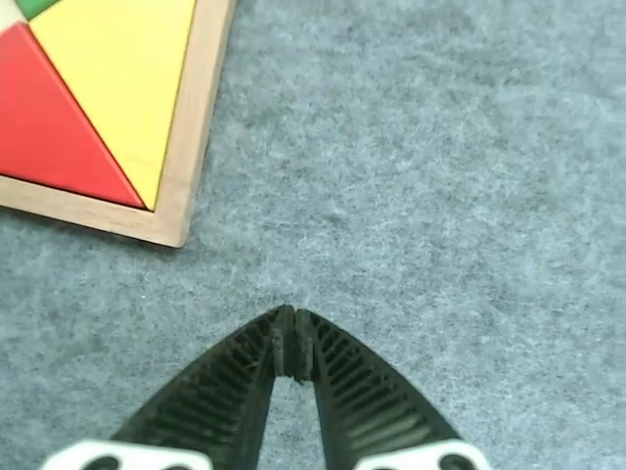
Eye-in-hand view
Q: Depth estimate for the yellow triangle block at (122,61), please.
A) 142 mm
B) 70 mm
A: A) 142 mm
